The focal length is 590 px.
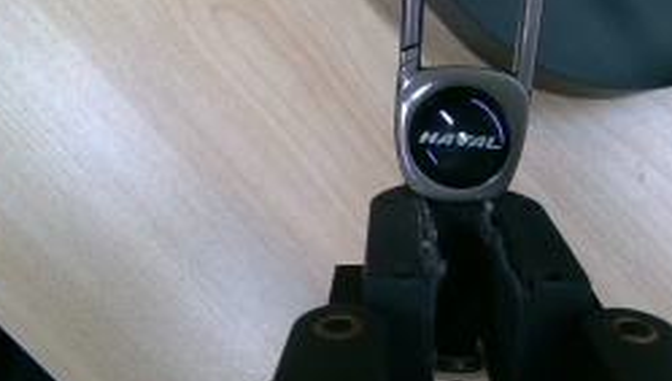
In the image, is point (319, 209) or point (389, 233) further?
point (319, 209)

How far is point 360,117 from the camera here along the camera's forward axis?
21.8 cm

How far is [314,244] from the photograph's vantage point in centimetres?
22.1

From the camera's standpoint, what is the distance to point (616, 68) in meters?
0.21

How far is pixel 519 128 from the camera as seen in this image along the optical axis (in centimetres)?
9.3

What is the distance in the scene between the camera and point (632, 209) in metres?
0.21

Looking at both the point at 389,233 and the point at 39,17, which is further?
the point at 39,17

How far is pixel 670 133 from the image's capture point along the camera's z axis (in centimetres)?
21.1

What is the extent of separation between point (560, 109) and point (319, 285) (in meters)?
0.11

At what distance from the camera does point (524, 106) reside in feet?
0.30

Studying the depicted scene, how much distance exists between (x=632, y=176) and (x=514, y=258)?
0.16 m

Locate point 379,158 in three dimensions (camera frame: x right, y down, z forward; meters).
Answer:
(0.017, -0.012, 0.218)

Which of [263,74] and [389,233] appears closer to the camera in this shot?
[389,233]

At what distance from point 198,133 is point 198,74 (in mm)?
21

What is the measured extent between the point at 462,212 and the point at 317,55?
135 mm

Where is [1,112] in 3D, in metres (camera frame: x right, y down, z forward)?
(-0.119, -0.028, 0.225)

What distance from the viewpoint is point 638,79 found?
0.683 ft

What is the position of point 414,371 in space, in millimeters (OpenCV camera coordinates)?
(10, 24, 75)

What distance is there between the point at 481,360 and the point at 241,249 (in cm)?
14.5

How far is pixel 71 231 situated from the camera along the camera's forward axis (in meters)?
0.23

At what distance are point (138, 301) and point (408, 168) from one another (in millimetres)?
160
